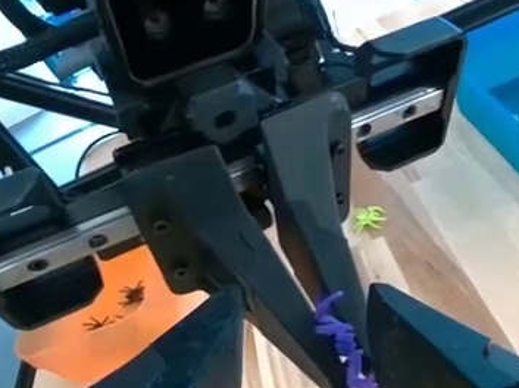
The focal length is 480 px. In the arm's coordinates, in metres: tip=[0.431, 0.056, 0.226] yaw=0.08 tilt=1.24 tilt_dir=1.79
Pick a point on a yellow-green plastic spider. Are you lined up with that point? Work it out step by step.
Yellow-green plastic spider: at (369, 215)
Spot straight below the gripper: (331, 335)
Offset right in the picture ≈ 0.001 m
Offset up in the picture ≈ 0.266 m
Picture right, in the arm's axes = (cos(yaw), sin(yaw)) = (cos(0.08), sin(0.08)) = (0.997, 0.080)
Picture up, in the arm's axes = (-sin(yaw), cos(yaw)) = (-0.080, 0.997)
Move = offset right * picture right + offset up * picture up = 0.001 * (0.997, 0.080) + 0.266 * (-0.080, 0.997) = (-0.020, 0.265) m
Target = tip + move = (0.431, 0.056) + (-0.020, 0.265) = (0.411, 0.321) m
Length of the move = sqrt((-0.020)^2 + 0.265^2) = 0.266 m
Lined up (within 0.02 m)? 0.266 >= 0.02, so no
